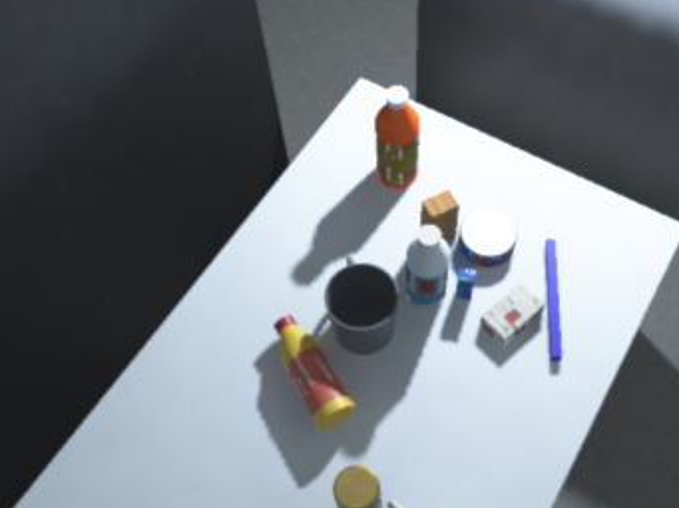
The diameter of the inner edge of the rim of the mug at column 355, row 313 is 0.093 metres.
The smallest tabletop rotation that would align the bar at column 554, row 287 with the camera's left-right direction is 85 degrees.
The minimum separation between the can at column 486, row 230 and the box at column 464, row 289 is 0.036 metres.
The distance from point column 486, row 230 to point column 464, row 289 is 0.102 metres.
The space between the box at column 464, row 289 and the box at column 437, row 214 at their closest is 0.070 metres.
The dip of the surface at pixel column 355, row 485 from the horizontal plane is 0 degrees.
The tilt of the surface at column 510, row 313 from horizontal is 1 degree.
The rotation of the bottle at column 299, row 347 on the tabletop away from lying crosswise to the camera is 62 degrees.
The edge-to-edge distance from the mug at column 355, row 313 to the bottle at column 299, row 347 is 0.026 metres.
